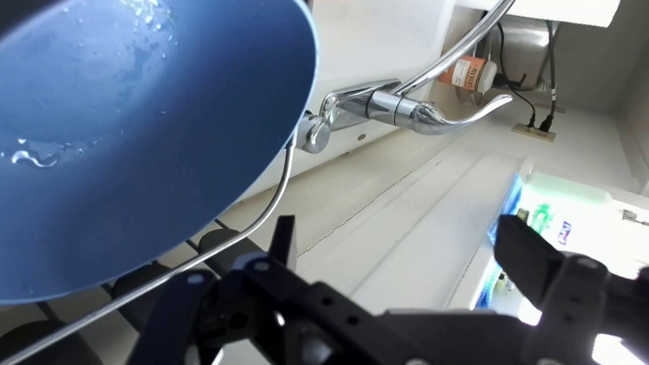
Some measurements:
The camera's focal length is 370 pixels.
Prompt: the point at 315,214 further from lens than the bowl at pixel 203,132
Yes or no?
Response: yes

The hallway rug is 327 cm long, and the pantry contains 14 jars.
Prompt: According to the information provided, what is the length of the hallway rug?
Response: The hallway rug is 327 cm long.

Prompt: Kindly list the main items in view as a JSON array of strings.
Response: ["blue bowl", "chrome faucet", "container with orange label", "black cables", "pump bottle", "black gripper"]

Prompt: Give an estimate of the distance between the point at 125,151 and the bowl at pixel 203,132.
Response: 1.8 inches

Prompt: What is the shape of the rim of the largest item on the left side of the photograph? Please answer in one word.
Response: Round

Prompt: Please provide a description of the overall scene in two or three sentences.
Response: The photograph shows a sink area viewed at a tilt, with a large blue bowl bearing drops of water on the left and a chrome faucet near the centre. A small container with an orange label and some black cables stand against the wall behind, while a clear bottle with a pump is visible at the right. Dark gripper parts extend along the lower edge of the view.

Prompt: Report the depth value at the point at 579,341.
Response: 3.0 inches

Prompt: The point at 125,151 farther than the point at 10,126 by?
Response: 1.9 inches

